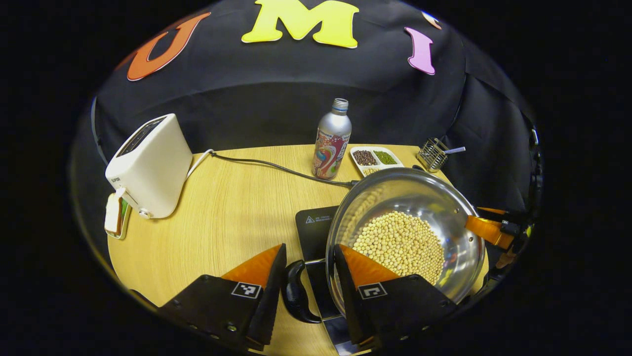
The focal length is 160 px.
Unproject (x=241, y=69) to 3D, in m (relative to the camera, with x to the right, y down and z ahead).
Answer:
(-0.169, -0.289, 0.251)

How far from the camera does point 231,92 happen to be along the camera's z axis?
0.285 m

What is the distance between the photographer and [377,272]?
0.277 ft

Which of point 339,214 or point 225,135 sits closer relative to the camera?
point 339,214

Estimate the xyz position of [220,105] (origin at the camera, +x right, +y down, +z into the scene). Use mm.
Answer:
(-232, -208, 299)

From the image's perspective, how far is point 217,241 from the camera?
18.1 centimetres

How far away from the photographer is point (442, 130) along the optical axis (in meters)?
0.529

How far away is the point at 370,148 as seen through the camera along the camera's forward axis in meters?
0.359

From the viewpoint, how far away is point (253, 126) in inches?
14.88

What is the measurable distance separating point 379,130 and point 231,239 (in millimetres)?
601

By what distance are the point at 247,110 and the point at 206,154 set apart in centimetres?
15.9

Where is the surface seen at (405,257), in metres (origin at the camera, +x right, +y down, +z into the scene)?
(0.120, 0.117, 0.161)

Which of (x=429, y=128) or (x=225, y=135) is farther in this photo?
(x=429, y=128)

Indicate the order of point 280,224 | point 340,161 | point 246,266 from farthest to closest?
point 340,161 > point 280,224 > point 246,266

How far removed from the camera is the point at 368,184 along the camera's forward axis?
0.181 m

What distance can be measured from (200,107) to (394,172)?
445 millimetres

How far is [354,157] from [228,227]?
28.0 centimetres

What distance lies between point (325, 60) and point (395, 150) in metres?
0.335

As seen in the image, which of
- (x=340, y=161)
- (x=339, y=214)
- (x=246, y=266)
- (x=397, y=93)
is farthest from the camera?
(x=397, y=93)

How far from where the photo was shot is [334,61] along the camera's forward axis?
303 millimetres

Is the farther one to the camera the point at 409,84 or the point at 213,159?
the point at 409,84

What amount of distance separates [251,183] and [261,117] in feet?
0.717

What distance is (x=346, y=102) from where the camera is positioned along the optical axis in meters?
0.202
